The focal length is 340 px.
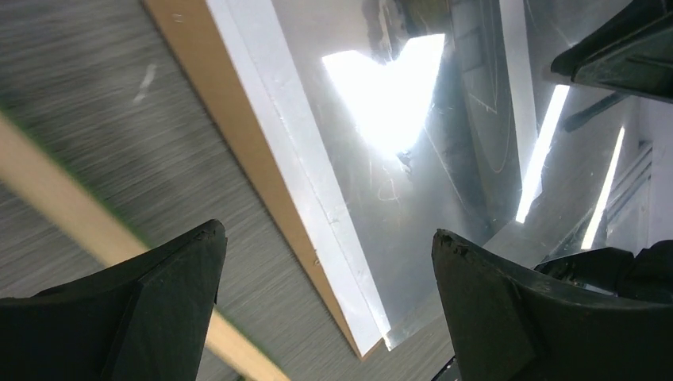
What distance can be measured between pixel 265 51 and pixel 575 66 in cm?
24.6

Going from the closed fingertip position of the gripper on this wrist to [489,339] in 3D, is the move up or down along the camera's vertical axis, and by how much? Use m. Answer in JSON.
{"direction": "down", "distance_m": 0.023}

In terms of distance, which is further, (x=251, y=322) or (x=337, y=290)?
(x=337, y=290)

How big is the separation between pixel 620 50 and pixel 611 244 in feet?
1.678

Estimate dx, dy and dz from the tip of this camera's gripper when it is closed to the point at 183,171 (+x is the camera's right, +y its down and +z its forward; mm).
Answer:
(-84, -29, 47)

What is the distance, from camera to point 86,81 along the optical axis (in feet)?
0.538

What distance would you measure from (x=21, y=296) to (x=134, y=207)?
64 millimetres

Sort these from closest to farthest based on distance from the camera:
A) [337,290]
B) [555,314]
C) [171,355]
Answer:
[555,314], [171,355], [337,290]

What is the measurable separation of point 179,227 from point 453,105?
0.247 metres

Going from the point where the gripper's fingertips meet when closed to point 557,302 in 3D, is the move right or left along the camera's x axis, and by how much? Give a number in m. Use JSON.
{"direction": "right", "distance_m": 0.046}

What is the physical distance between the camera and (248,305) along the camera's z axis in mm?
235

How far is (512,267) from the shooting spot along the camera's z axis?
0.096 meters

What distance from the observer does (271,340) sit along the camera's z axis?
9.87 inches

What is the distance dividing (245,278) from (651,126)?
30.29 inches

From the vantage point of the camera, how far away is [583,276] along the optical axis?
1.567ft

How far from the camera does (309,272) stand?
25.6 centimetres

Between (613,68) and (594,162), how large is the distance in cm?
32.0

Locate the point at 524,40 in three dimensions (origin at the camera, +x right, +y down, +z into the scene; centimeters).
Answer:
(19.6, -15.6, 35.3)

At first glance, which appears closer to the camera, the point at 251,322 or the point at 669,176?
the point at 251,322

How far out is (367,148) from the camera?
0.264 metres

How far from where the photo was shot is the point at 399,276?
1.025ft

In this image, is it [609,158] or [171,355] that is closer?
[171,355]

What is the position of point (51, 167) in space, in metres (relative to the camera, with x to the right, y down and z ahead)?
(-0.129, -0.011, 0.154)

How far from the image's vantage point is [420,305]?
1.109 feet

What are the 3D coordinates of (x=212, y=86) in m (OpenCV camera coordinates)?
(-0.071, -0.059, 0.195)

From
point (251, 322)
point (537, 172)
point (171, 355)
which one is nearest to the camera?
point (171, 355)

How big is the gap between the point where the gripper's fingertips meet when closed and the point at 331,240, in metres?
0.113
